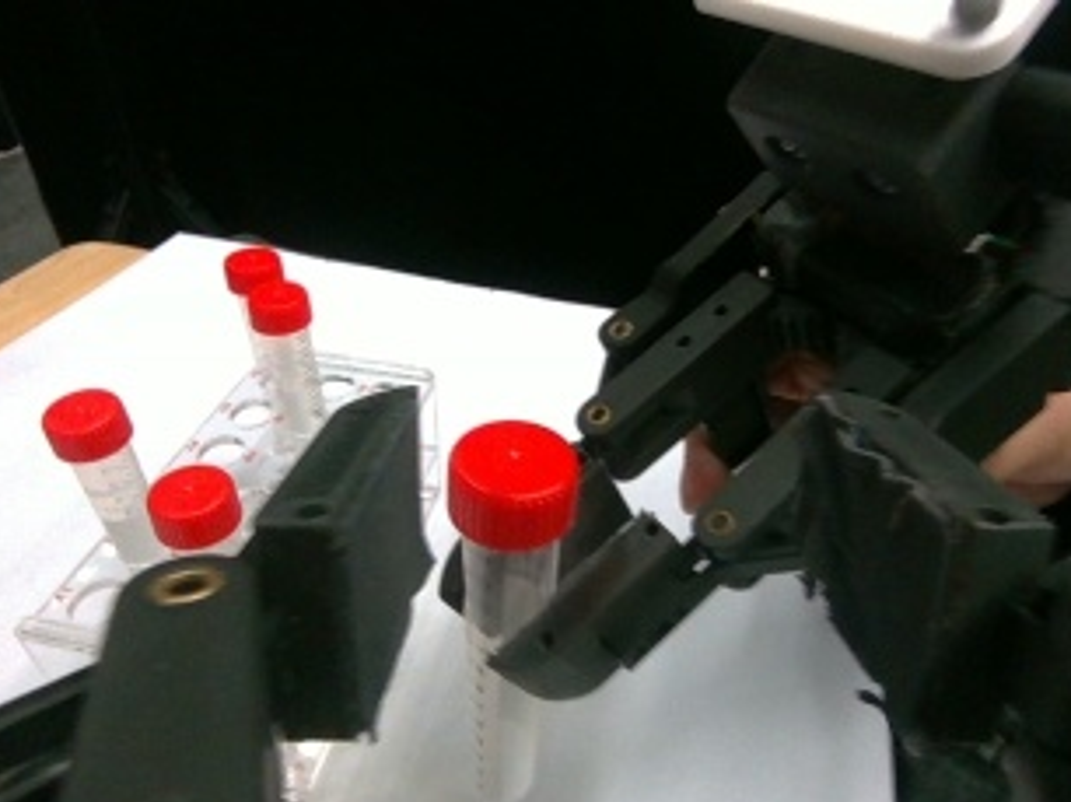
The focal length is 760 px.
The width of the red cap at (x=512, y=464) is 0.02 m.
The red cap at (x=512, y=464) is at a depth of 0.12 m.
